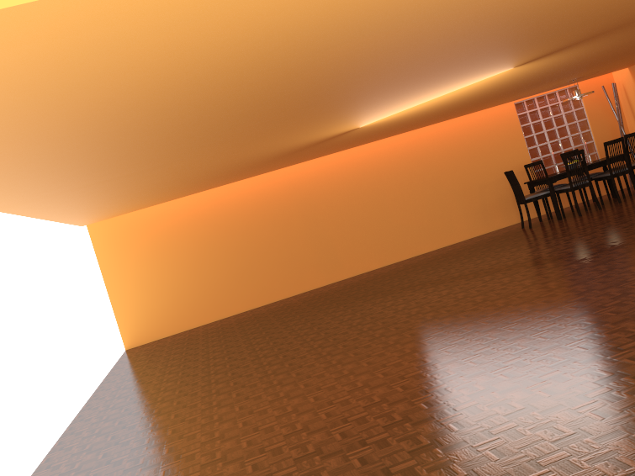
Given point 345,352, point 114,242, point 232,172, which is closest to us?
point 345,352

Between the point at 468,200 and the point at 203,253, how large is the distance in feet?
12.7

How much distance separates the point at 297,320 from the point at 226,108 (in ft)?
12.8

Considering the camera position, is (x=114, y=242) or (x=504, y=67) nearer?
(x=504, y=67)

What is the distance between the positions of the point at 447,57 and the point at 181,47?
8.18 feet

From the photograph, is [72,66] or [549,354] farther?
[549,354]

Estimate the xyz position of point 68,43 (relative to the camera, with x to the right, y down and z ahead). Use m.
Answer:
(-0.75, -0.59, 2.26)

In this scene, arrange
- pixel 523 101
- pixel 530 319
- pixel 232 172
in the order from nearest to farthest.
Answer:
pixel 530 319
pixel 232 172
pixel 523 101

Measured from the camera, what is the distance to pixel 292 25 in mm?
2820

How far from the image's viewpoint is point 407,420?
3.35m

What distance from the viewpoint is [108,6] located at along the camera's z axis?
2.05m

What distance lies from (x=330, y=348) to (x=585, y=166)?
526cm

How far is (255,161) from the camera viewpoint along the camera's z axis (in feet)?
25.9

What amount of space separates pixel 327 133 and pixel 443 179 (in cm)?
397

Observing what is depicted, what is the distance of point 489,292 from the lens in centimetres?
593

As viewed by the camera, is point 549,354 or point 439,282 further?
point 439,282

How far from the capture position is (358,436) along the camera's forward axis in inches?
131

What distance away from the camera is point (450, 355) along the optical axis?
4282 millimetres

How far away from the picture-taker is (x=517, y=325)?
14.7 ft

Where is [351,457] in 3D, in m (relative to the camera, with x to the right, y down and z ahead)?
(0.14, 0.91, 3.10)

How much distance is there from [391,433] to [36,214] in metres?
4.55

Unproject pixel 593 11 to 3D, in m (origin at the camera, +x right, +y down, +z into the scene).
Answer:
(1.74, -1.43, 4.62)

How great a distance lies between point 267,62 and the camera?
3.33 metres
